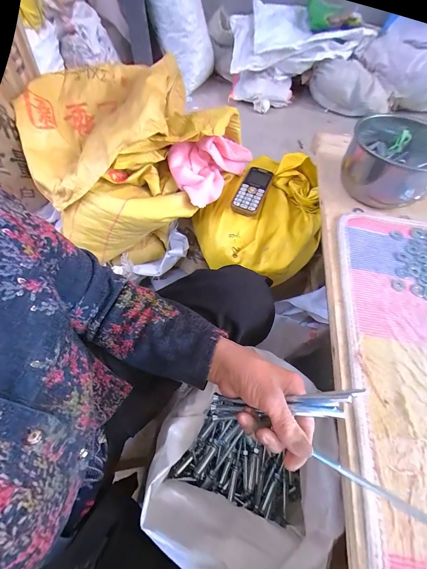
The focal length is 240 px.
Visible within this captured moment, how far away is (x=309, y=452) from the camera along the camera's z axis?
0.227m

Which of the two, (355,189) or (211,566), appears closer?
(211,566)

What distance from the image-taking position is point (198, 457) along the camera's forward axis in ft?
1.339

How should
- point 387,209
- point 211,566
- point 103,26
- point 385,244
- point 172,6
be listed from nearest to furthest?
point 211,566 < point 385,244 < point 387,209 < point 172,6 < point 103,26

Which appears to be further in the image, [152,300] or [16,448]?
[152,300]

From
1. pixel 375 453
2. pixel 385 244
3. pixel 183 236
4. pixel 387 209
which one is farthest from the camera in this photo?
pixel 183 236

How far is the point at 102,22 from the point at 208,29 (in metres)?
0.571

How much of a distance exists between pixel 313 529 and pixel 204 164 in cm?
61.2

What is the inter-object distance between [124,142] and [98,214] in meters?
0.141

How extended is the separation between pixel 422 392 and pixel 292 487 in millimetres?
285

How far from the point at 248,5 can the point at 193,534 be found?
65.78 inches

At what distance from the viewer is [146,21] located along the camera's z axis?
4.086 feet

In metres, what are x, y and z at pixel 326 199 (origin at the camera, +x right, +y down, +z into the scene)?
(0.223, -0.169, 0.483)

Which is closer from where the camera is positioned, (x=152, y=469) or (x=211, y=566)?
(x=211, y=566)

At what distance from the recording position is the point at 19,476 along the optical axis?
0.604 feet

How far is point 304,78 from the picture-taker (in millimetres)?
1505

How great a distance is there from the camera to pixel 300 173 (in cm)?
53.0

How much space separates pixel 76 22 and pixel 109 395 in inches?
70.73

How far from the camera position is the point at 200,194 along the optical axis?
48.3cm

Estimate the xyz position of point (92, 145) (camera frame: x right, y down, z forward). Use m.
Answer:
(-0.216, -0.250, 0.439)

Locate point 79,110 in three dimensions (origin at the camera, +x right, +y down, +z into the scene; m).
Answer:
(-0.280, -0.364, 0.509)

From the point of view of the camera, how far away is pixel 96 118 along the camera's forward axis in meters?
0.521

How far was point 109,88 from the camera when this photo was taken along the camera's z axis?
54.3cm
